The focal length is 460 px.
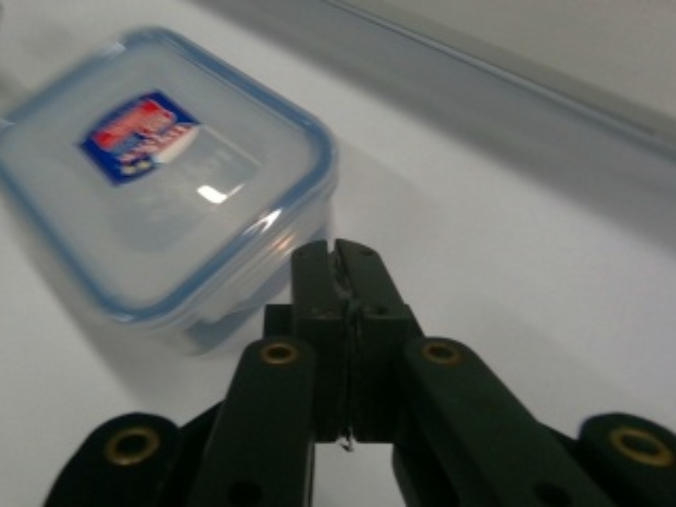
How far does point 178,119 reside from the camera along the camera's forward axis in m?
0.157

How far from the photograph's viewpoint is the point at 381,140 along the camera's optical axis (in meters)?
0.213

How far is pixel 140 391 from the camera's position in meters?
0.162

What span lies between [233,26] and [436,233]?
0.181 meters

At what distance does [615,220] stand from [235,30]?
21.9cm

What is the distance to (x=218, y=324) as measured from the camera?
17.0 cm

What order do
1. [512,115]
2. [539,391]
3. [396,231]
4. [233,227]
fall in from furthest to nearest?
[512,115]
[396,231]
[539,391]
[233,227]

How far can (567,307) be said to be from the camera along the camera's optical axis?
0.551ft

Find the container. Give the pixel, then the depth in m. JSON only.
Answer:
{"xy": [163, 180], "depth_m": 0.143}

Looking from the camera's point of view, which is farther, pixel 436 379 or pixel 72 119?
pixel 72 119

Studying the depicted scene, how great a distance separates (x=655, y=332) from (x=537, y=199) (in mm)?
61

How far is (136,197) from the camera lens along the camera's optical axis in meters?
0.141

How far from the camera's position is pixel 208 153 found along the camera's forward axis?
0.148m

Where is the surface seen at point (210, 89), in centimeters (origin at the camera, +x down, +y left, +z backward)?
(-6.0, 4.7, -16.4)

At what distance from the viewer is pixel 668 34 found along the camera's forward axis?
0.212 metres

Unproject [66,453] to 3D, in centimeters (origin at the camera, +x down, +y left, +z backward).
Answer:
(7.1, 9.6, -15.3)

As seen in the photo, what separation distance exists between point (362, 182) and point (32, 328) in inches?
5.95

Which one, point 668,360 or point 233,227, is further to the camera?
point 668,360
